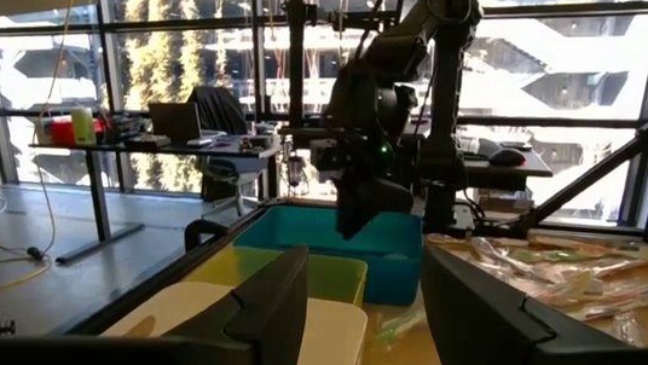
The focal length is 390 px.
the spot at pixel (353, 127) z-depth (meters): 0.5
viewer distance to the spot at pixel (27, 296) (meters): 2.1
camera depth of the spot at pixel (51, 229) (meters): 3.1
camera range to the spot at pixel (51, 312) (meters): 2.0
